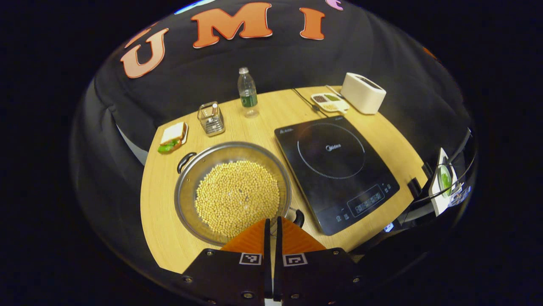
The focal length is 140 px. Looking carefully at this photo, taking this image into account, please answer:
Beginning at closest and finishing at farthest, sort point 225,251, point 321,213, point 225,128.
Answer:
point 225,251, point 321,213, point 225,128

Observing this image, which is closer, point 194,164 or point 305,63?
point 194,164

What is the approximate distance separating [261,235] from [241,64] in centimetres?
62.7

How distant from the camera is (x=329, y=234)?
18.7 centimetres

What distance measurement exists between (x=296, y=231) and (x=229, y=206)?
189 mm

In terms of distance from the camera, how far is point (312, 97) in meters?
0.499

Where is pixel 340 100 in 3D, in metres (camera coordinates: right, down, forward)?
(0.296, -0.268, 0.481)

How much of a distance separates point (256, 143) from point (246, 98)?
0.540 ft

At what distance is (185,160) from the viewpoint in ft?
1.026

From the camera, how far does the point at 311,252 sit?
6.4cm

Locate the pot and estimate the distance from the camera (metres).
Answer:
(233, 193), 0.266 metres

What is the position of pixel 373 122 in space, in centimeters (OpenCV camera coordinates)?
(40.3, -14.7, 40.2)

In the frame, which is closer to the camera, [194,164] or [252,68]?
[194,164]

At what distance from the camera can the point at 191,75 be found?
1.321 feet

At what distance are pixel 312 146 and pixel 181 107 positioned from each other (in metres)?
0.620

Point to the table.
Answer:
(161, 220)

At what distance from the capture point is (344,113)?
1.433 feet

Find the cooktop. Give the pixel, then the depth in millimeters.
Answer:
(335, 170), 259 millimeters

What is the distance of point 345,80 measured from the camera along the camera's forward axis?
1.456 feet

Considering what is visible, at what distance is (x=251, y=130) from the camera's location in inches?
16.03
